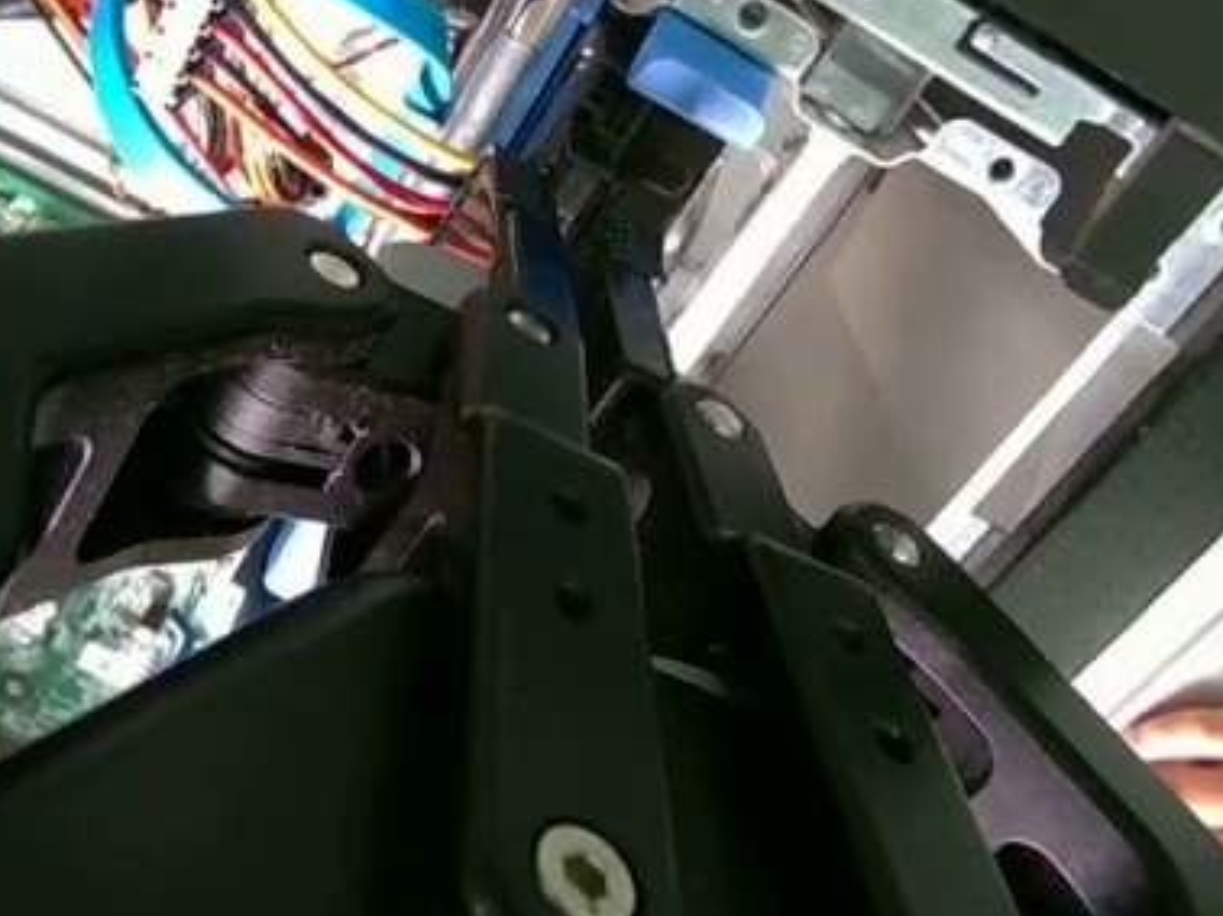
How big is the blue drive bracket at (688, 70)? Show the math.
Physical size: about 1.6 cm
Opposite edges: (643, 44), (766, 116)
Apparent size = sqrt((766 - 643)^2 + (116 - 44)^2) = 143 px
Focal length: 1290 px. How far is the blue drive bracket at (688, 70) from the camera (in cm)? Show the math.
Distance = focal length * physical size / apparent size = 1290 * 1.6 / 143 = 14.4 cm
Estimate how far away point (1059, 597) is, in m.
0.16
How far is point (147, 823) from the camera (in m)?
0.06
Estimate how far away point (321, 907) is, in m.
0.06
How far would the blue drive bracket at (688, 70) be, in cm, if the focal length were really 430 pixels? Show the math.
Distance = focal length * physical size / apparent size = 430 * 1.6 / 143 = 4.8 cm
